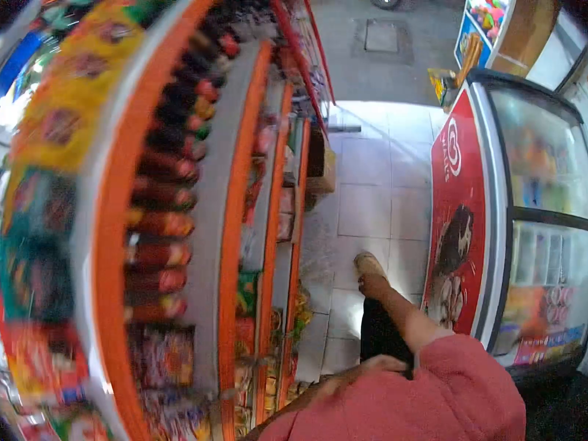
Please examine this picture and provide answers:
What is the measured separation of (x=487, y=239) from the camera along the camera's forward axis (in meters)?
0.45

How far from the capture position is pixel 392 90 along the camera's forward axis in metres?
1.52

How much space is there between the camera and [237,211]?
426mm

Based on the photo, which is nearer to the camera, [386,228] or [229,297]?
[229,297]

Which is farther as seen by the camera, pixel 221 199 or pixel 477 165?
pixel 477 165

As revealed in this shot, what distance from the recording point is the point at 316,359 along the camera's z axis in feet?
3.71

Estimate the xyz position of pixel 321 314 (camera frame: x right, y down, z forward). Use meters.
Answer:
(0.149, 0.503, 1.134)

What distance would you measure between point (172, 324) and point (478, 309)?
745mm

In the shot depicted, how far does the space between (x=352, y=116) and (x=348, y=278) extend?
1005 mm

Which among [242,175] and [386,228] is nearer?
[242,175]

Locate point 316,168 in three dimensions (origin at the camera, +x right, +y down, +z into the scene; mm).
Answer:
(98, -222, 948)

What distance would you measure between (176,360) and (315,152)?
0.89 m

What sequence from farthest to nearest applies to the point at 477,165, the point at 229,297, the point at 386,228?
the point at 386,228 > the point at 477,165 > the point at 229,297

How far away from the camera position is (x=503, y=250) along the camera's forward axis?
383 mm

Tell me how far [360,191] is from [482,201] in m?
0.80

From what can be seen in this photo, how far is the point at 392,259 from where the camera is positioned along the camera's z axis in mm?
1162

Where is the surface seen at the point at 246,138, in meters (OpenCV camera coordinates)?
(-0.099, -0.170, 0.440)

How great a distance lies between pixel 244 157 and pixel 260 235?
8.55 inches

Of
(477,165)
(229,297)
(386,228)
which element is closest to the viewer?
(229,297)

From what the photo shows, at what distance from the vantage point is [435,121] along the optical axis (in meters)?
1.20

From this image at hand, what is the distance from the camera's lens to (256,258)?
0.57 meters

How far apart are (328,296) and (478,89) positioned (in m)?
1.17

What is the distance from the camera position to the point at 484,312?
0.39 meters
